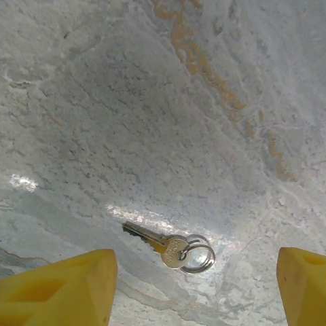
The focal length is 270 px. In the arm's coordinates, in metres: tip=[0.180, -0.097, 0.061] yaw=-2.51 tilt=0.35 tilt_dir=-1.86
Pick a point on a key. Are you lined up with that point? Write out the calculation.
Key: pixel (165, 244)
Going straight down, the gripper lands at: (169, 210)
Error right in the image ≈ -0.003 m
Error up in the image ≈ -0.019 m
Image right, in the arm's axes = (cos(yaw), sin(yaw)) = (cos(-2.51), sin(-2.51)) = (-0.807, -0.590)
Image up, in the arm's axes = (-sin(yaw), cos(yaw)) = (0.590, -0.807)
Move = error right × image right + error up × image up = -0.003 × (-0.807, -0.590) + (-0.019) × (0.590, -0.807) = (-0.009, 0.017) m
New position = tip + move = (0.180, -0.097) + (-0.009, 0.017) = (0.171, -0.080) m
Length of the move = √((-0.009)² + 0.017²) = 0.019 m
Lined up (within 0.02 m)? 0.019 < 0.02, so yes
